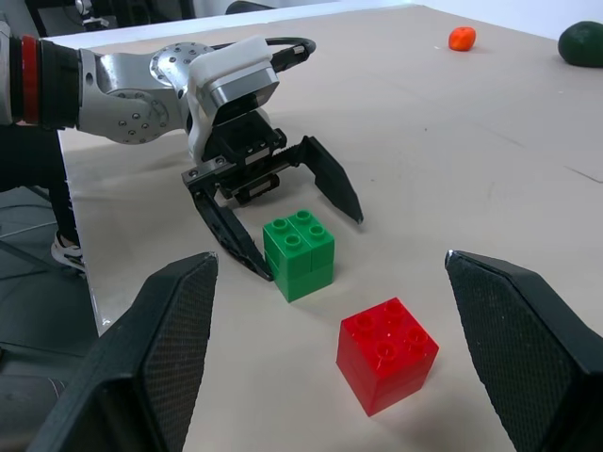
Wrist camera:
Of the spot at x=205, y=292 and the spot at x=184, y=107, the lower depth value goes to the spot at x=205, y=292.
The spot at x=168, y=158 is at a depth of 13.4 inches.
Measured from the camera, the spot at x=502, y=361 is 3.0 inches away.
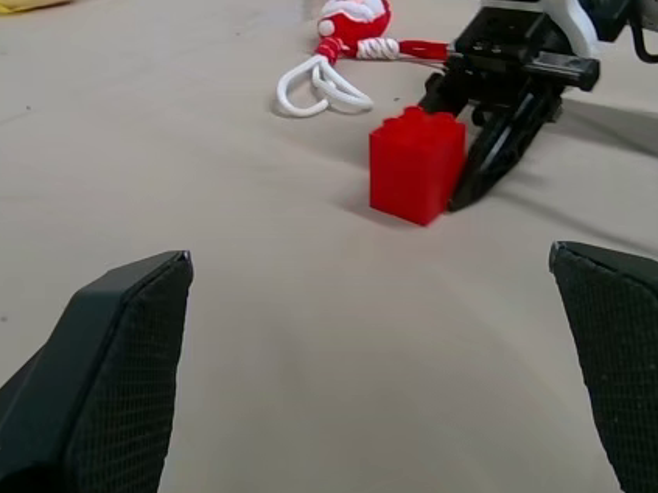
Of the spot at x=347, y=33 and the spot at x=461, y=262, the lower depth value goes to the spot at x=461, y=262.
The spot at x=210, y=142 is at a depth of 14.2 inches.
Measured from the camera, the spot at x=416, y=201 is 10.8 inches away.
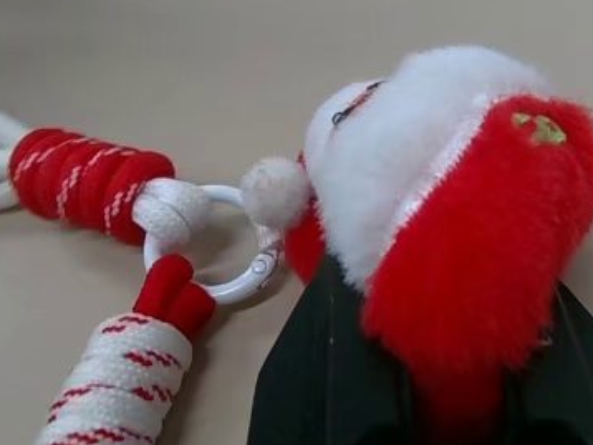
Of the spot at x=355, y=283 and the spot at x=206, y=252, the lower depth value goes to the spot at x=355, y=283.
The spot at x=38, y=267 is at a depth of 5.2 inches.
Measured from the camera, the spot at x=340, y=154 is 3.0 inches away.
